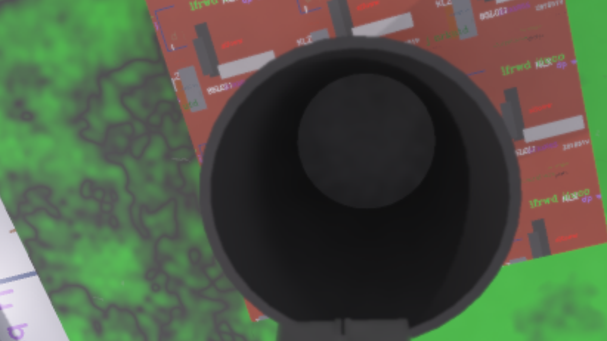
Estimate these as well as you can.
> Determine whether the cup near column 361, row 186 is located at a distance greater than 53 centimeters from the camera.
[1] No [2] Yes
[1] No
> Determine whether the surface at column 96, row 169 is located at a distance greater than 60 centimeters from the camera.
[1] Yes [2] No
[2] No
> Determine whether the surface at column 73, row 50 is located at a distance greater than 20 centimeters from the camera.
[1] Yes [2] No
[1] Yes
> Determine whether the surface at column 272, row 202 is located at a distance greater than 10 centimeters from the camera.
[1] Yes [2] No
[1] Yes
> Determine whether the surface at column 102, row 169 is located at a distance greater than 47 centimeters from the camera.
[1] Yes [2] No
[2] No
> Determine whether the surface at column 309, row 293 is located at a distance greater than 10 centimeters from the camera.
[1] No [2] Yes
[2] Yes
